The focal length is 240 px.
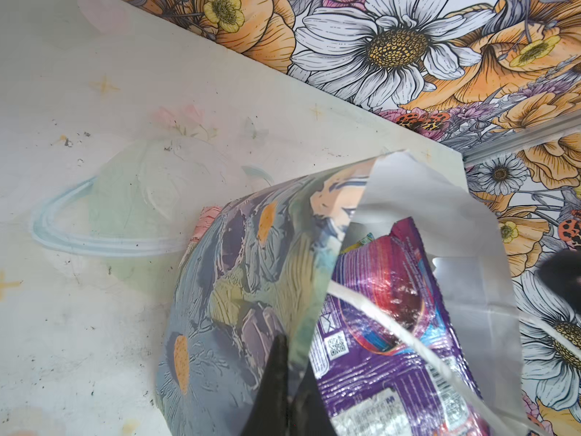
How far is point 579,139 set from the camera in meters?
0.626

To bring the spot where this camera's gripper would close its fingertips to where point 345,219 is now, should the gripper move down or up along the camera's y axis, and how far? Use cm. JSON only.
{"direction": "up", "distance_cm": 4.8}

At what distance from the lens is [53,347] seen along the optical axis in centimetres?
22.9

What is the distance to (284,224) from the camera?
0.345 ft

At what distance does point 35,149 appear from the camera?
0.805 ft

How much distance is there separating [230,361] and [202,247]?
9.4 centimetres

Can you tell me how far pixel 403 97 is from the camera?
539mm

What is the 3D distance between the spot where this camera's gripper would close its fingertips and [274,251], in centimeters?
3.7

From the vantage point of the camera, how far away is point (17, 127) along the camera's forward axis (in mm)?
241

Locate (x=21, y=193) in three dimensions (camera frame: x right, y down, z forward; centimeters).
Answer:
(-26.0, -2.2, 23.5)

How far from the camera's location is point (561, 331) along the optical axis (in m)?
0.640

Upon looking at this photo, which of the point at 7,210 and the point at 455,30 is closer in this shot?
the point at 7,210

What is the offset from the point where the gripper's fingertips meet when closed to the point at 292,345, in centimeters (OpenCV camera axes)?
(0.2, -1.0, -1.5)

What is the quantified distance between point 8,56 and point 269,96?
30.7 cm

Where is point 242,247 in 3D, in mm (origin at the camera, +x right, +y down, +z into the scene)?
(-27, 15, 136)

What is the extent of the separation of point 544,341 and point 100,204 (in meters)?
1.031

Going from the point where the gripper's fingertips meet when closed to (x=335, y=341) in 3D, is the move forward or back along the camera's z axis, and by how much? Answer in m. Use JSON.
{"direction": "forward", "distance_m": 0.042}

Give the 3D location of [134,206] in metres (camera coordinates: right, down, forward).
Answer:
(-0.181, -0.012, 0.282)

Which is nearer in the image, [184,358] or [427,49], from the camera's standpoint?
[184,358]

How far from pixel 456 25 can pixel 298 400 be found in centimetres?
52.3

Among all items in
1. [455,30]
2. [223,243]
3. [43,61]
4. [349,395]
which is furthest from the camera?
[455,30]

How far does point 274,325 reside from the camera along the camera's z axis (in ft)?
0.317

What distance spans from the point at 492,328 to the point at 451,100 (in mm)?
548

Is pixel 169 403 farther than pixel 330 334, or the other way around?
pixel 169 403

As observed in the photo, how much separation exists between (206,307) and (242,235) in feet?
0.179

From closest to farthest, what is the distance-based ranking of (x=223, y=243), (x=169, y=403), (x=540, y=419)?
(x=223, y=243), (x=169, y=403), (x=540, y=419)

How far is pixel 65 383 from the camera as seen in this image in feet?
0.754
